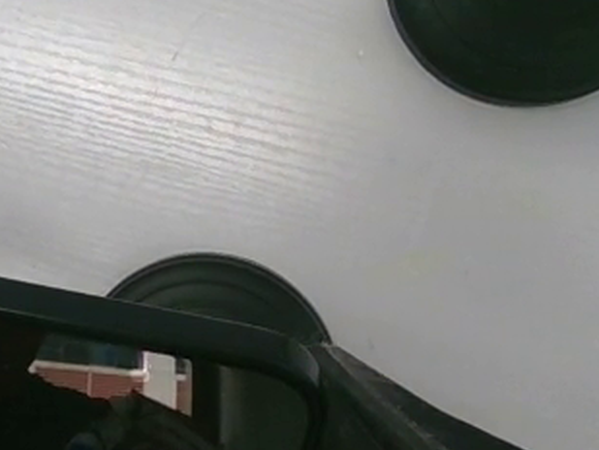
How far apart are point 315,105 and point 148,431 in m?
0.251

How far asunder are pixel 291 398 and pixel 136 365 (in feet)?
0.077

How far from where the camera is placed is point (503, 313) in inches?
14.61

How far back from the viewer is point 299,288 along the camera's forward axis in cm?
36.4

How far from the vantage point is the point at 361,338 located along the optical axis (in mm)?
367

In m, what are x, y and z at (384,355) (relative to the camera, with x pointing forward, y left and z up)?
(0.368, -0.034, -0.055)

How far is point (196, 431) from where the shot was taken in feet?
0.426

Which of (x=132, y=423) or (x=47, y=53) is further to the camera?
(x=47, y=53)

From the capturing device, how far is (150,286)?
1.149ft

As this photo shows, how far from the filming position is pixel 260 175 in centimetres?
36.3

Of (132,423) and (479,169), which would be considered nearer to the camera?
(132,423)

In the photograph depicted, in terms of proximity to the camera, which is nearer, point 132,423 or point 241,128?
point 132,423

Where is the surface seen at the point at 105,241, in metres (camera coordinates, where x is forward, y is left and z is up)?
(0.358, 0.084, -0.007)

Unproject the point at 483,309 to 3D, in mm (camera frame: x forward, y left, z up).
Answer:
(370, -73, -35)

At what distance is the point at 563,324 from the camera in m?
0.373

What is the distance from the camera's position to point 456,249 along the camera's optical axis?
369mm

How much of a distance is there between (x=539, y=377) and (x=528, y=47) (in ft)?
0.435

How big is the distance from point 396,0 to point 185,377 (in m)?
0.265

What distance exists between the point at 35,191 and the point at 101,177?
3.0cm

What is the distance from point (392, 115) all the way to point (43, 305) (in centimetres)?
26.5

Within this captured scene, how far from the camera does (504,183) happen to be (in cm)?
37.1
